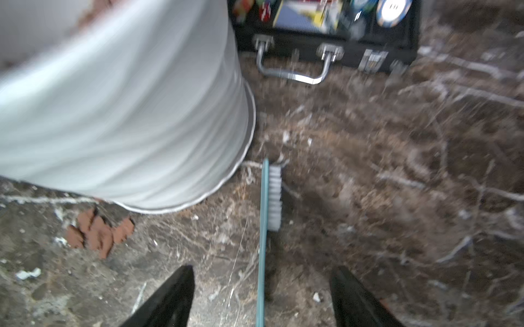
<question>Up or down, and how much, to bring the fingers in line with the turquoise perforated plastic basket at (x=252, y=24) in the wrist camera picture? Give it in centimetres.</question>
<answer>not visible</answer>
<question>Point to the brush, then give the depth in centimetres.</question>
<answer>(x=262, y=241), 18.5 cm</answer>
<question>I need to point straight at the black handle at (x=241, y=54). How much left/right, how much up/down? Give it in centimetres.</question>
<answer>not found</answer>
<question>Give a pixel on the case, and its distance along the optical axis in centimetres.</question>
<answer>(x=351, y=45), 23.4 cm</answer>
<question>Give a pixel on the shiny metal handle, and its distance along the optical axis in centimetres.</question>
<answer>(x=294, y=73), 26.1 cm</answer>
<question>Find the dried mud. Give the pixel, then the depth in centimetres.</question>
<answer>(x=96, y=232), 21.8 cm</answer>
